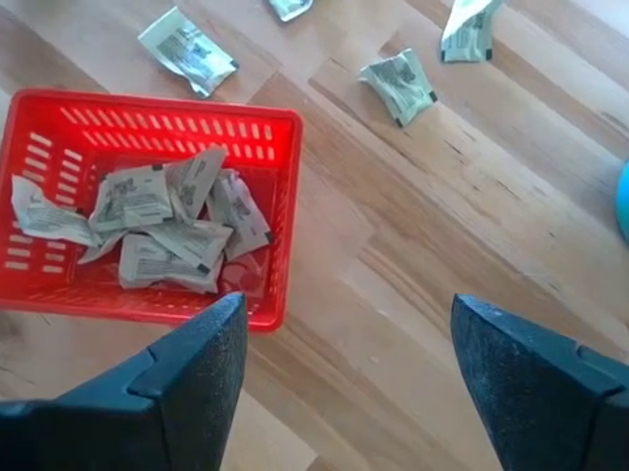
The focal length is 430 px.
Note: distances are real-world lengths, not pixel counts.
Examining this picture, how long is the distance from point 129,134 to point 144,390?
22.4cm

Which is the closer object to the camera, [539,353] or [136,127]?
[539,353]

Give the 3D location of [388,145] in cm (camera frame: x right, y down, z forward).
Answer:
(4.9, -5.9, 28.0)

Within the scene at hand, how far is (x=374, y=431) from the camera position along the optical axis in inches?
10.01

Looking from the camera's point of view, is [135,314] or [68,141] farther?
[68,141]

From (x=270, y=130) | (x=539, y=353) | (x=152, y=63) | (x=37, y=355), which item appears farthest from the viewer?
(x=152, y=63)

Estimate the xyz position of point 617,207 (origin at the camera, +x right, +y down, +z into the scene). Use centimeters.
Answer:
(19.5, -1.8, 27.1)

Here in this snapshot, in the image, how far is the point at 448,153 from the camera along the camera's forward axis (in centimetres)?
28.0

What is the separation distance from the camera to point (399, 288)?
0.27 metres

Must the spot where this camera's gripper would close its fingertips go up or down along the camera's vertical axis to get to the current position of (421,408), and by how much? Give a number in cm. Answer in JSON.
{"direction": "down", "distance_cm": 8.6}

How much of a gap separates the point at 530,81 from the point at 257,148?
19.0 cm

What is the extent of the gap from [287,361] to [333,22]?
0.23 metres

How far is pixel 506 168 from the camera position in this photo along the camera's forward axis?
0.913 ft

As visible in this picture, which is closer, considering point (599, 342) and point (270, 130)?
point (270, 130)

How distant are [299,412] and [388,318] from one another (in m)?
0.08

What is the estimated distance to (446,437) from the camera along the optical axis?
0.25 meters

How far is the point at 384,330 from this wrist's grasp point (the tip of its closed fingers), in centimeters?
16.2

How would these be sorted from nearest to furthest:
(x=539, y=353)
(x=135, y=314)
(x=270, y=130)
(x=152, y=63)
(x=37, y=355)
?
(x=539, y=353), (x=135, y=314), (x=270, y=130), (x=37, y=355), (x=152, y=63)

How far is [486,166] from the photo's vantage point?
0.914 feet

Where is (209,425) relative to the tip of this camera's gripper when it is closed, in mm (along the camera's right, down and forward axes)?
(-30, 16, -32)

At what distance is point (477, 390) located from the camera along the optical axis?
9.2 cm

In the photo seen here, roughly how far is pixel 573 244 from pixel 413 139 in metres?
0.12

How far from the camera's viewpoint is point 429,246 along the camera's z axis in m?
0.27

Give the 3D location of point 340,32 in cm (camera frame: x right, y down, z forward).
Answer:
(1.8, -14.0, 29.2)

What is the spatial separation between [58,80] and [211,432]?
293 millimetres

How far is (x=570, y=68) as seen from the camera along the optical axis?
28.8 centimetres

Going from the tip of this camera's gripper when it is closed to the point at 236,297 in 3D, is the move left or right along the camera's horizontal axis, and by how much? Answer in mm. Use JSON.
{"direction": "left", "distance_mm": 29}
